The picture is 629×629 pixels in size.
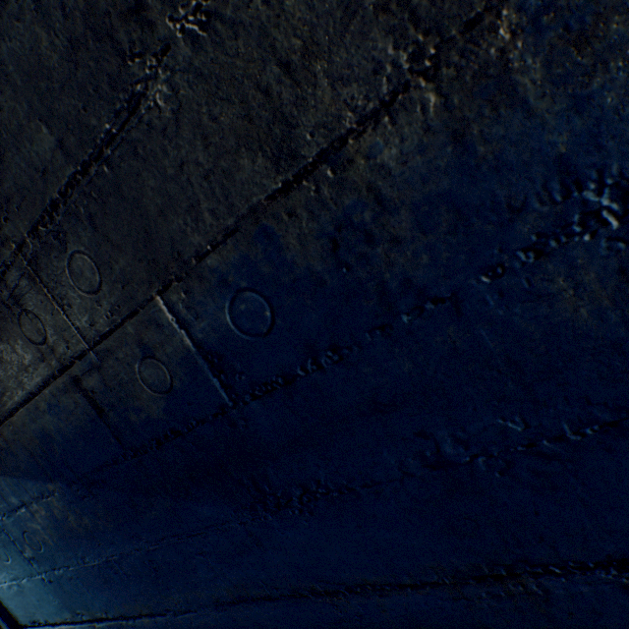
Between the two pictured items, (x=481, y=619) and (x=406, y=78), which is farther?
(x=481, y=619)

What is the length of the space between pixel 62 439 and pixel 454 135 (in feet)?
4.77

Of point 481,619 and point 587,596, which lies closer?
point 587,596

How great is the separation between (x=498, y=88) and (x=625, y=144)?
19 cm

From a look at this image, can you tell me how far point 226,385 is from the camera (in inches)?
31.4

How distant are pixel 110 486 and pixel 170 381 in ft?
1.90

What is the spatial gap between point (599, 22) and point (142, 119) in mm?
765

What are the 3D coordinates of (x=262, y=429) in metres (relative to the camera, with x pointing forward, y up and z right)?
(0.81, -0.30, -0.13)

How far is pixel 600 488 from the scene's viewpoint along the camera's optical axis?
592 mm

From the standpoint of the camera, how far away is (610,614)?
2.18 ft

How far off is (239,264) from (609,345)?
2.26ft

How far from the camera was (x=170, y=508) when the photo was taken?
3.38 ft

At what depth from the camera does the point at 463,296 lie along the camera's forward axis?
564 millimetres

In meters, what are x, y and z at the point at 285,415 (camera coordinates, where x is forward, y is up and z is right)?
(0.77, -0.25, -0.07)

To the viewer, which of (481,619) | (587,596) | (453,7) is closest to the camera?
(453,7)

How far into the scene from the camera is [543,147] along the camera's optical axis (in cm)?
47

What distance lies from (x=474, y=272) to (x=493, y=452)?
1.22ft

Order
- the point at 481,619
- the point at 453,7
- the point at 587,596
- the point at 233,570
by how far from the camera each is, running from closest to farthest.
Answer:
the point at 453,7 → the point at 587,596 → the point at 481,619 → the point at 233,570

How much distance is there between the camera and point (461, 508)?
70 cm

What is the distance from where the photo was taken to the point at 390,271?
23.2 inches

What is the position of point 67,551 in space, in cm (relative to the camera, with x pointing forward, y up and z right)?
(135, -102, -106)

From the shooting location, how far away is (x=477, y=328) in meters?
0.57

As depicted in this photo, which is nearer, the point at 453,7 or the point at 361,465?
the point at 453,7
